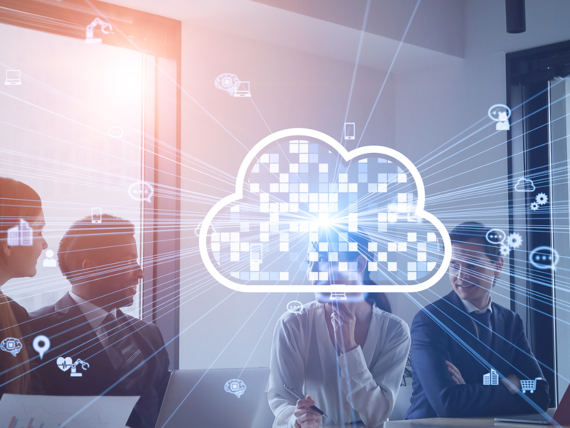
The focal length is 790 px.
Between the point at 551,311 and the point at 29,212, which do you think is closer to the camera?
the point at 29,212

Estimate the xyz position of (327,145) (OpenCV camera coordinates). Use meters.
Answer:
(0.26, -0.42, 4.84)

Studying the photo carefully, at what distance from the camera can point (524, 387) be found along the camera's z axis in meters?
3.06

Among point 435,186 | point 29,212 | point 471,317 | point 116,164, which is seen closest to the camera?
point 29,212

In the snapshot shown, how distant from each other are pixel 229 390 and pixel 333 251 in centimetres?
274

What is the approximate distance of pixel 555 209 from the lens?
188 inches

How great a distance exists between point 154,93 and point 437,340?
6.89 ft

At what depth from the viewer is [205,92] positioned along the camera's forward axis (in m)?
4.35

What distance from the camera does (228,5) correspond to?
4135mm

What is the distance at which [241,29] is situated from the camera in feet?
14.7

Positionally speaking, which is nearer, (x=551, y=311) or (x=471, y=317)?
(x=471, y=317)

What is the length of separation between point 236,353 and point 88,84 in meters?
1.65

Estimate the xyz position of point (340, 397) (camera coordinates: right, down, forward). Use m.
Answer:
(0.21, 0.70, 3.00)

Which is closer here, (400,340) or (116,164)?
(400,340)

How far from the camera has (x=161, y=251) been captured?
421 centimetres

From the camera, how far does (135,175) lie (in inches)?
166

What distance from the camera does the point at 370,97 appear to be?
519 centimetres

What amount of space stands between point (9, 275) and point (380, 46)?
312 centimetres

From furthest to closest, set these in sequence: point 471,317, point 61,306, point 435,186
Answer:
point 435,186
point 471,317
point 61,306

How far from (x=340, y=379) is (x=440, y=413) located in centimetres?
45

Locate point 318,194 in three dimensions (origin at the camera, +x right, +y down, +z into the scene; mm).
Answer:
(204, -120, 4740)

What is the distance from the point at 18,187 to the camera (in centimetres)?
234

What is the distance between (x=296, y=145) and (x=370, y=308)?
1.71 metres
